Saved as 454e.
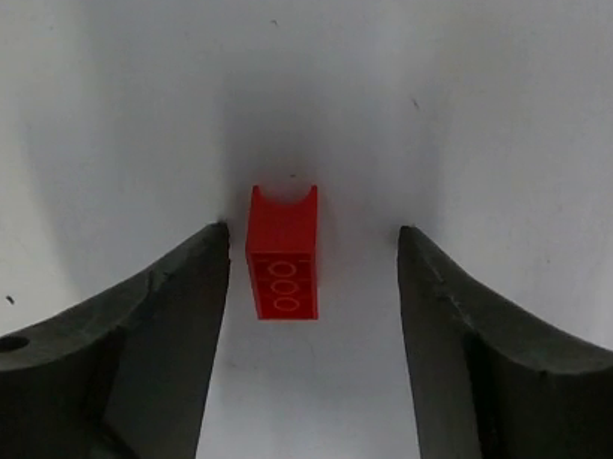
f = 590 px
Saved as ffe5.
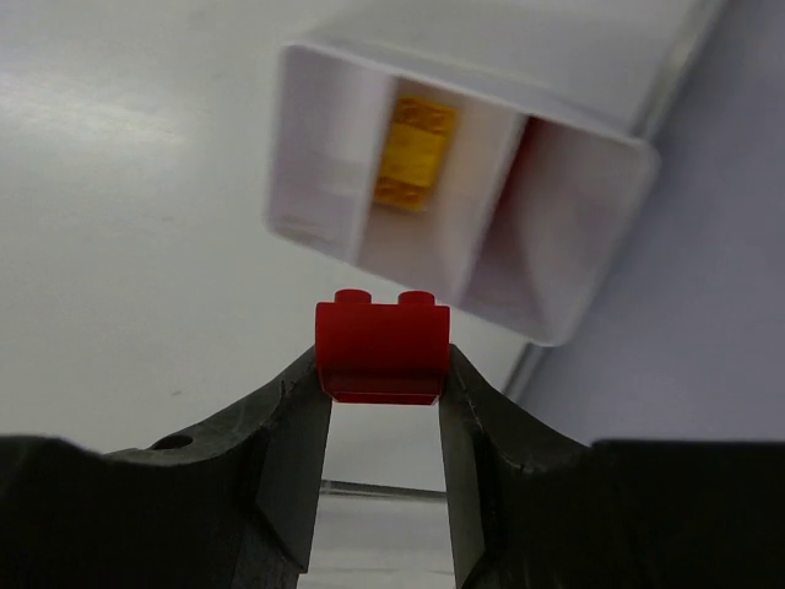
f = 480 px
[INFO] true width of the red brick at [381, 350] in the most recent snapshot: 3.2 cm
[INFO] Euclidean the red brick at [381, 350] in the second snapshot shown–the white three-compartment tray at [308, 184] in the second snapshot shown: 21.7 cm
